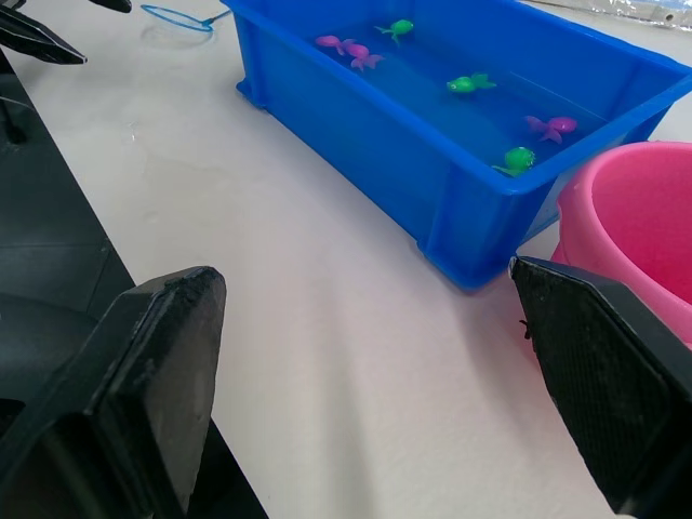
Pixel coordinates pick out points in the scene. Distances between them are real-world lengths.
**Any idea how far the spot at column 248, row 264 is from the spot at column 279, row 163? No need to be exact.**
10 centimetres

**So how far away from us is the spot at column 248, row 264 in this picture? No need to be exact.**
27 centimetres

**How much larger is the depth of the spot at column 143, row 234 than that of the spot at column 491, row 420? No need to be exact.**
9 centimetres

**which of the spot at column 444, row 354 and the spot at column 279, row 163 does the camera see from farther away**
the spot at column 279, row 163

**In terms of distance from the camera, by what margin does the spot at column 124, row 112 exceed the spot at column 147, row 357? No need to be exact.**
33 centimetres

